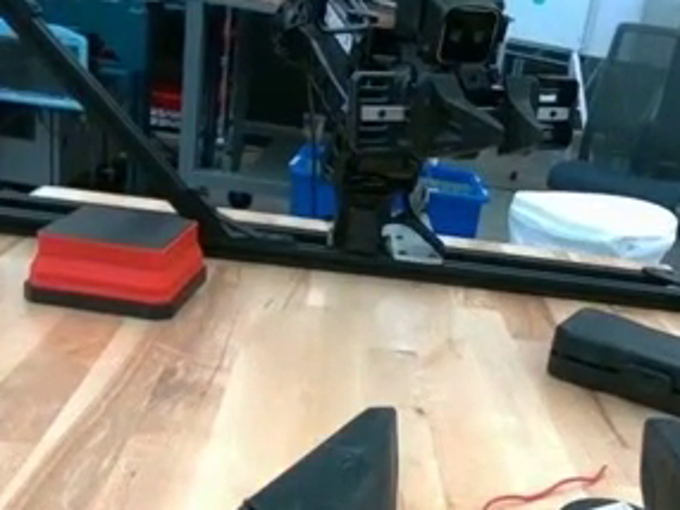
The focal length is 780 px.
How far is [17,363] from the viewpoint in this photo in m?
0.526

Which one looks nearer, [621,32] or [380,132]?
[380,132]

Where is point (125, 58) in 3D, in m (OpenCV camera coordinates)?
(-0.647, -0.602, 2.554)

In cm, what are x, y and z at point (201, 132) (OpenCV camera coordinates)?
(-47.5, -43.0, 288.0)

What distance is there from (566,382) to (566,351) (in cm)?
2.4

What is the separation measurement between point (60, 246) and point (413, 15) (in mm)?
324

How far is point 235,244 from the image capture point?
76.8 centimetres

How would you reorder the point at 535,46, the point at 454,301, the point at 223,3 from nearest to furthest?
the point at 454,301, the point at 223,3, the point at 535,46

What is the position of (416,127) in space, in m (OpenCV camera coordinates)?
(0.058, -0.093, 0.572)

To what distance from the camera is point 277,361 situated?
56.7 centimetres

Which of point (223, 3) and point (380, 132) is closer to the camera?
point (380, 132)

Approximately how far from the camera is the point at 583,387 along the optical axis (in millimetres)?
575

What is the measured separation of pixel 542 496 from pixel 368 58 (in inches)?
15.62

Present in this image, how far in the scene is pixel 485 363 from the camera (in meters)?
0.599

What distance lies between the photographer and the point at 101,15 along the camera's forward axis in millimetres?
2512

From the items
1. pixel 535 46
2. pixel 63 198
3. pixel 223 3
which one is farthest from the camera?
pixel 535 46

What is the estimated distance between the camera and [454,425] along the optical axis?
1.646 feet

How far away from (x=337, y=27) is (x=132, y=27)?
1908 mm

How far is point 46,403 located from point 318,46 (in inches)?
18.92

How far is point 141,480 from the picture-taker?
417mm

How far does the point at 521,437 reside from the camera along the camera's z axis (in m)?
0.495

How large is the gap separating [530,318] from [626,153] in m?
2.666

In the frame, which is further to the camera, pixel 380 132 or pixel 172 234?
pixel 172 234
